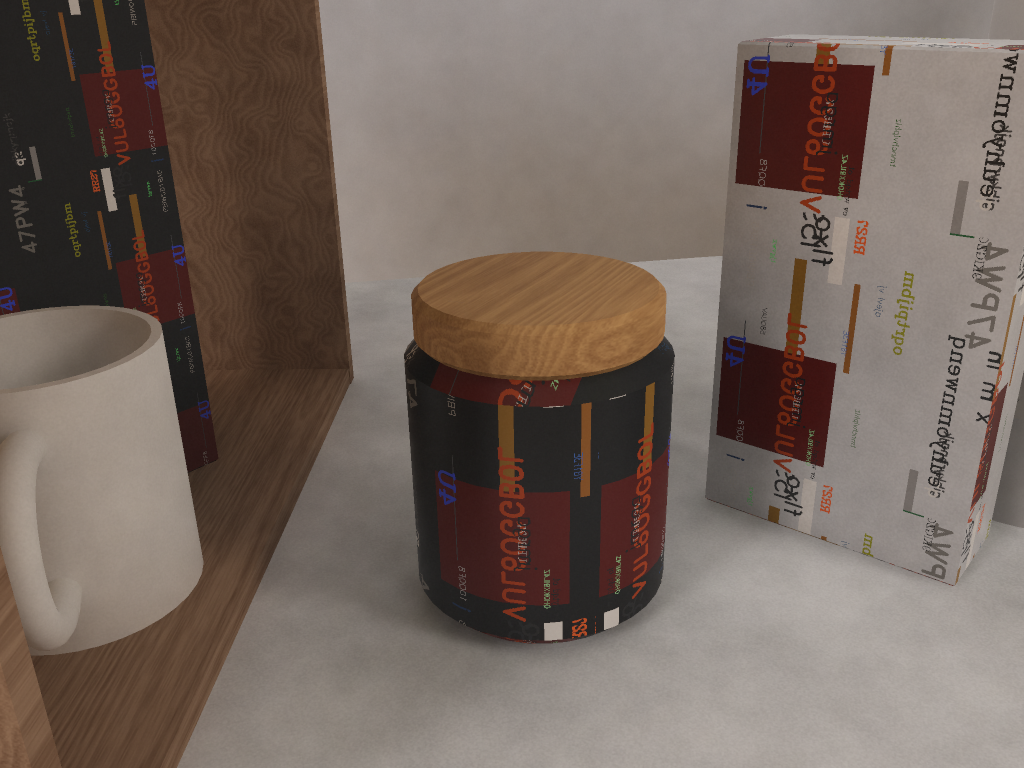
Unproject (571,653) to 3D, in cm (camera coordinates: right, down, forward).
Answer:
(1.7, 7.8, 27.2)

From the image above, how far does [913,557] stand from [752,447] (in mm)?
62

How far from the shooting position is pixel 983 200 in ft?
0.839

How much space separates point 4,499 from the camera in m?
0.214

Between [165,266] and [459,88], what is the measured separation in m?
0.504

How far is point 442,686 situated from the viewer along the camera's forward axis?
260 mm

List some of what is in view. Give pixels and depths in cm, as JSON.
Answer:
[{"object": "jar", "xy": [540, 441], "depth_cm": 24.3}]

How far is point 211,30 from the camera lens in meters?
0.391

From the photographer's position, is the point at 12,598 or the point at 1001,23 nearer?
the point at 12,598

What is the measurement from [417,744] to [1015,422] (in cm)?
22.2

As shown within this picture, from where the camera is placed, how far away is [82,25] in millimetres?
288

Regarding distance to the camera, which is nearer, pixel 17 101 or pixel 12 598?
pixel 12 598

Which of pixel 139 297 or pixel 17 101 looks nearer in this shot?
pixel 17 101

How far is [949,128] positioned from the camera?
10.05 inches

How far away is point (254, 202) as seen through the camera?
0.420 m

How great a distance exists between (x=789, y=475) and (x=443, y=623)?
12.8cm

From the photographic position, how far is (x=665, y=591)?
29.8 cm

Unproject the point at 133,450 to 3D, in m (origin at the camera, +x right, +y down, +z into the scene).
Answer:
(-0.103, 0.018, 0.257)
